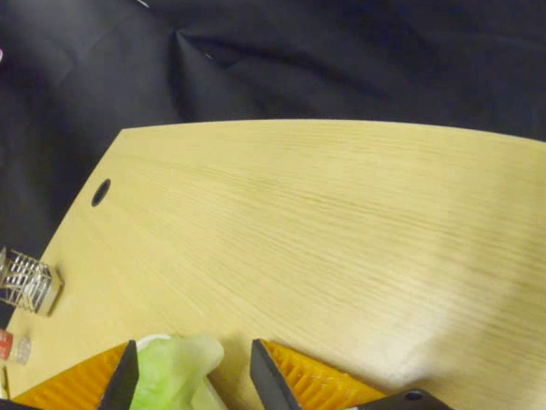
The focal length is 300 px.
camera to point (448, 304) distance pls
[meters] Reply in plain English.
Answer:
From where the picture was taken, point (448, 304) is about 0.109 meters away.
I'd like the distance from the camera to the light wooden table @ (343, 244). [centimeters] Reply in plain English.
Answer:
Seen from the camera, the light wooden table @ (343, 244) lies at a depth of 15.8 centimeters.
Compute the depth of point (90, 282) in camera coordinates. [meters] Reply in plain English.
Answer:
Looking through the camera, point (90, 282) is about 0.305 meters away.
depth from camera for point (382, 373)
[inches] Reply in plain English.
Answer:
The distance from the camera to point (382, 373) is 4.2 inches.
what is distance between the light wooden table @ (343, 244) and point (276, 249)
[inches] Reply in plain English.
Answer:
In the real scene, the light wooden table @ (343, 244) and point (276, 249) are separated by 1.7 inches, point to point.
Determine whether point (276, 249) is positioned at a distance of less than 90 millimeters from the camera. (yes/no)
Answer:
No
